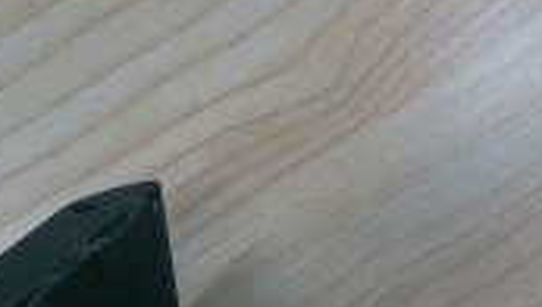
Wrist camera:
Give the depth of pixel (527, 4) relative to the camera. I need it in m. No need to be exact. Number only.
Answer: 0.12
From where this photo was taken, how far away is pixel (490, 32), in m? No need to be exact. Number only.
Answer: 0.12
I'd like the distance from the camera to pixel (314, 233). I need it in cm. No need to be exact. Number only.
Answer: 11
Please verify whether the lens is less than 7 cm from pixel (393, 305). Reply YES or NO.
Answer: NO
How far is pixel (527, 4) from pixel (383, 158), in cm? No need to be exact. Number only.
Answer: 4
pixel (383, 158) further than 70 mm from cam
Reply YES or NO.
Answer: YES
